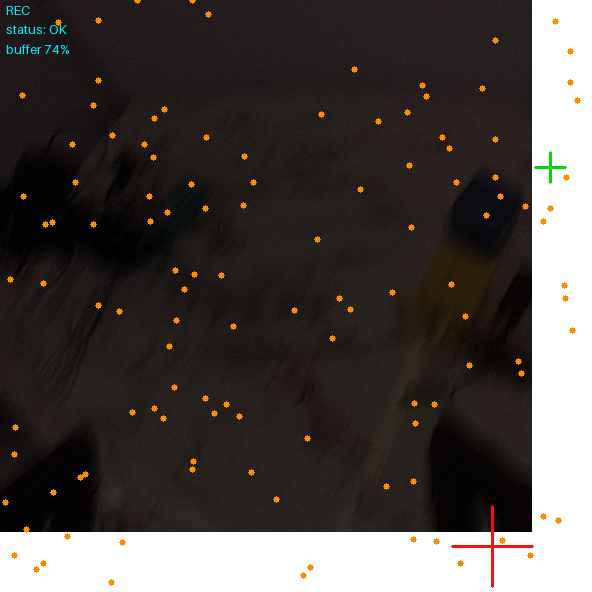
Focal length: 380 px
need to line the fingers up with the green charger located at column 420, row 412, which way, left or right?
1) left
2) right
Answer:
2
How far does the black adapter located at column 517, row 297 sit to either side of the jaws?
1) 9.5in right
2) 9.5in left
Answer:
1
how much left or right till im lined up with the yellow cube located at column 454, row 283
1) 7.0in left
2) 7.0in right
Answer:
2
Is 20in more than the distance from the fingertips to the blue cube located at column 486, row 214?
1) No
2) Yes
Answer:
2
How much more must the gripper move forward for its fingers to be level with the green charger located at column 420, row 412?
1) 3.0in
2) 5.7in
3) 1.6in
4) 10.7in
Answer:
2
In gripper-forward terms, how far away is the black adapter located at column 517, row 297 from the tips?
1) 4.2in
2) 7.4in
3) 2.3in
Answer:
2
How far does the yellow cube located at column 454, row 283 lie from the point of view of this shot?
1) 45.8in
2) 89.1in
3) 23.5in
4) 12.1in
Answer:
4
